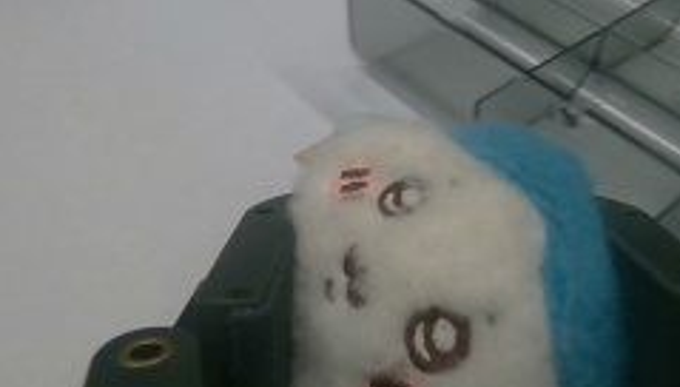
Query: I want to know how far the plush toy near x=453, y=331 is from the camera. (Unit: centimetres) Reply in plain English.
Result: The range from the camera to the plush toy near x=453, y=331 is 7.4 centimetres.
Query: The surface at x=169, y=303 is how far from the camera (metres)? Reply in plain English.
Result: The surface at x=169, y=303 lies at roughly 0.163 metres from the camera.
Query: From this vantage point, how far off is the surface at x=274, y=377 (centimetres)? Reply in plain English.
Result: The camera is separated from the surface at x=274, y=377 by 7.2 centimetres.
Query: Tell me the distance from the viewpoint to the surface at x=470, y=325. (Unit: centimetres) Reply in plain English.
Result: The camera sees the surface at x=470, y=325 at a depth of 7.3 centimetres.
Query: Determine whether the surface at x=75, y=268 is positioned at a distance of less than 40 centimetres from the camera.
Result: yes
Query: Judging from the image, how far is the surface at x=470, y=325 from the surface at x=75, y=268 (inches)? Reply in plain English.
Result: Between the surface at x=470, y=325 and the surface at x=75, y=268, the distance is 5.2 inches.
